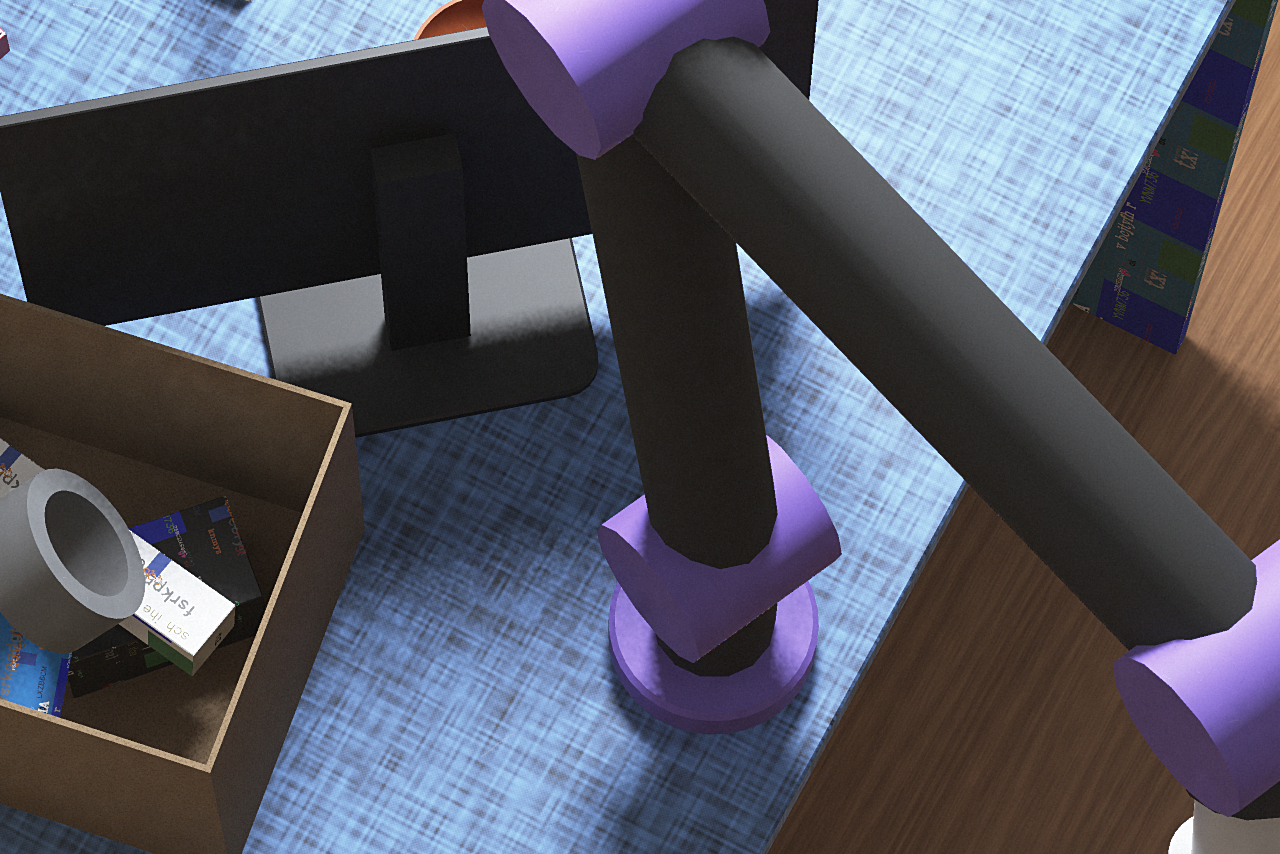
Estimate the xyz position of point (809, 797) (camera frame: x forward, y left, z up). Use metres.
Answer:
(4.272, -0.140, -0.306)

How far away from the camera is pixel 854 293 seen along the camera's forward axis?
9.069 feet

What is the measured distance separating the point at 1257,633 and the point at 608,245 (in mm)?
444

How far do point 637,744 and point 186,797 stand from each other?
1.098ft

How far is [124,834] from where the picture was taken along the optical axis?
3380mm

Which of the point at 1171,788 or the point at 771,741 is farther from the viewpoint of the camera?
the point at 1171,788

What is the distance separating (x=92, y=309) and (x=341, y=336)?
19.1 centimetres

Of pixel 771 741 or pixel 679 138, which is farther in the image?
pixel 771 741

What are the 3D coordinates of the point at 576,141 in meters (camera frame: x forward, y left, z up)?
(2.800, 0.034, 0.154)

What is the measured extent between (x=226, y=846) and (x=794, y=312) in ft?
1.821

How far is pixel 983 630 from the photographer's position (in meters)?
4.329

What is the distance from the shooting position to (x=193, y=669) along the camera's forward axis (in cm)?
335.6

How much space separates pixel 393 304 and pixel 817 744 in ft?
1.335

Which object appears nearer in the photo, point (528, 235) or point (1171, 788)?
point (528, 235)

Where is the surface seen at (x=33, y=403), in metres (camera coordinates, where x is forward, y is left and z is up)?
(3.464, 0.406, 0.016)

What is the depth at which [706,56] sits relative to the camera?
2.761 metres

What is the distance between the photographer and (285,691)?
3.372 metres

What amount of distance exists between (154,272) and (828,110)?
513 millimetres

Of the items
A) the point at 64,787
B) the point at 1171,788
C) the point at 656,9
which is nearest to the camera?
the point at 656,9

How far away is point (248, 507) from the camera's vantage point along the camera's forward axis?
11.444ft

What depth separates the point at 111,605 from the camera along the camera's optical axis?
128.65 inches

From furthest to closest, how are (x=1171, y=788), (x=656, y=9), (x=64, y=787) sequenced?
(x=1171, y=788)
(x=64, y=787)
(x=656, y=9)

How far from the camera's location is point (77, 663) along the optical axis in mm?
3379
